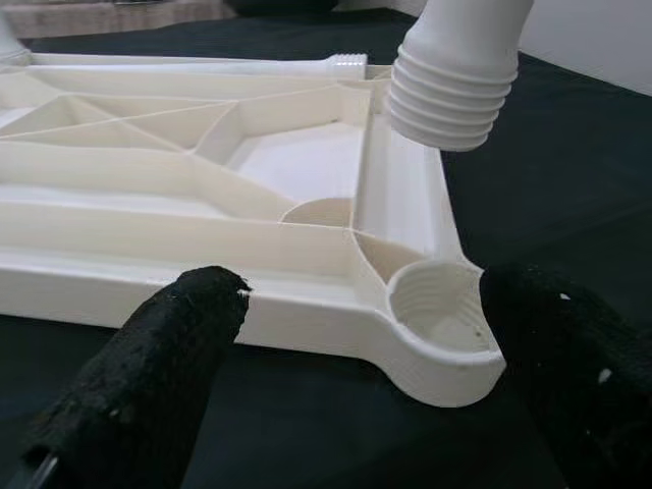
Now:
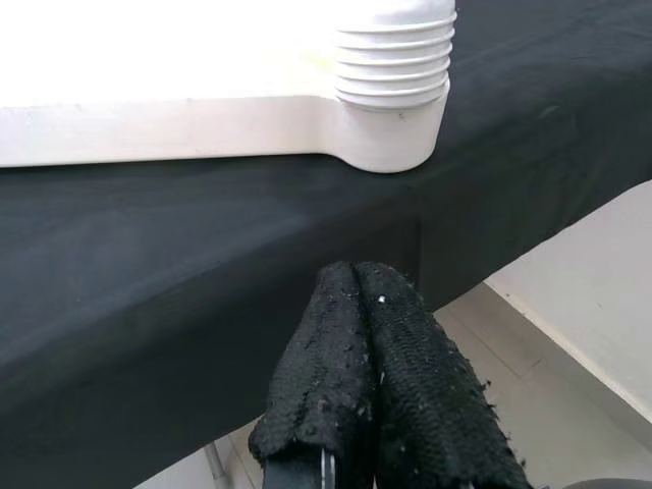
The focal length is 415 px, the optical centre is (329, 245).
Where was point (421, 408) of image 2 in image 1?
on the gripper
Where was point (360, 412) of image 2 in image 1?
on the gripper
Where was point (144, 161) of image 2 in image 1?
hidden
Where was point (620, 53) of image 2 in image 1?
out of view
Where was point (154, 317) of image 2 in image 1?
out of view
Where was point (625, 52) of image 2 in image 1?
out of view
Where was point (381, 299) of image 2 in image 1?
on the gripper
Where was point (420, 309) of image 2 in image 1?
on the gripper
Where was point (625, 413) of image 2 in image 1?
out of view
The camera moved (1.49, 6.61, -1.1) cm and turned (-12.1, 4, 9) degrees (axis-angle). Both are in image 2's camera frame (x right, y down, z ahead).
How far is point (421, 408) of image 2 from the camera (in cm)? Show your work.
Same point in image 1: it moves with the camera, so can't triangulate
Depth ~ 5.8 cm
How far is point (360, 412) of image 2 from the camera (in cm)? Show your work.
Same point in image 1: it moves with the camera, so can't triangulate
Depth ~ 5.8 cm
